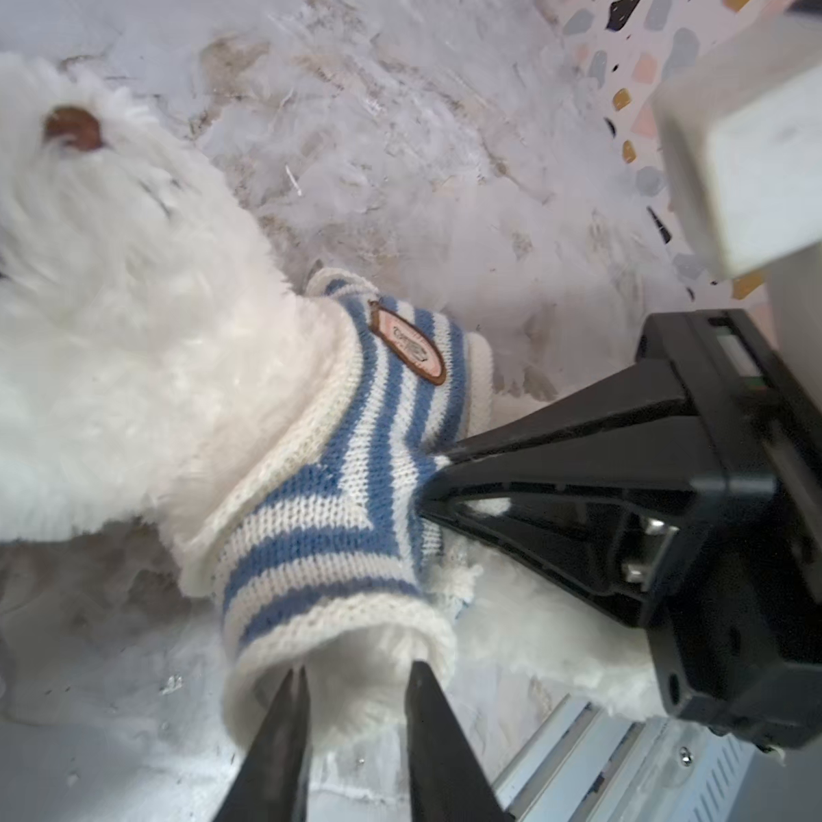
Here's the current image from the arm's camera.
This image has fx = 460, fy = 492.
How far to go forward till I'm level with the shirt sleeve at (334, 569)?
About 0.023m.
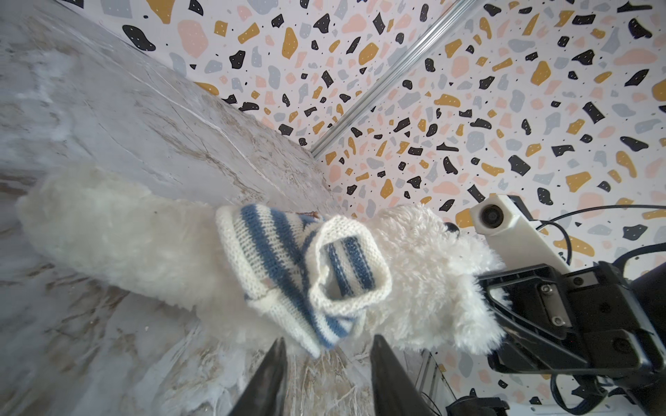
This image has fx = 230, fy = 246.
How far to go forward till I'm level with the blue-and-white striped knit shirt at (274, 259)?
About 0.040m.
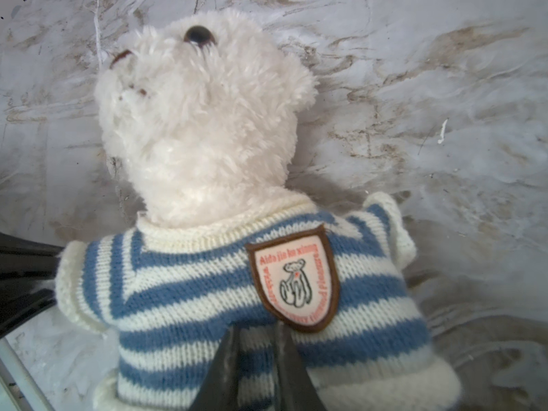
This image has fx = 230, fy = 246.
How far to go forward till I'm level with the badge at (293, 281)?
About 0.007m.
